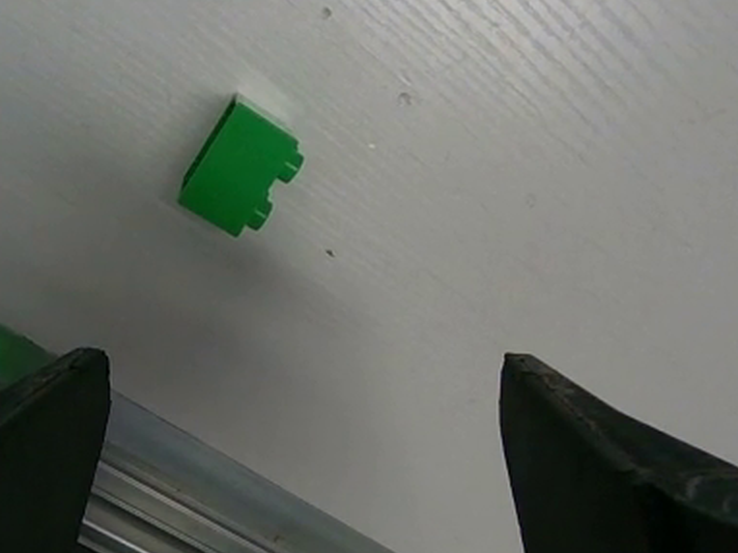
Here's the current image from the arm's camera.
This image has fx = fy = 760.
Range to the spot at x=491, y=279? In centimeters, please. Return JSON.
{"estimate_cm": 25.8}

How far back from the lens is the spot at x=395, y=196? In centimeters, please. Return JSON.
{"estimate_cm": 24.3}

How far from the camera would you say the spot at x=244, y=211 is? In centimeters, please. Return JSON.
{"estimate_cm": 20.7}

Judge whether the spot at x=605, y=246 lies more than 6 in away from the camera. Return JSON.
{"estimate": true}

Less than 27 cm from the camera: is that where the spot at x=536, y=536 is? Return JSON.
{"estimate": true}

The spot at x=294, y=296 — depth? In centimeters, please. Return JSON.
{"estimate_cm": 24.8}

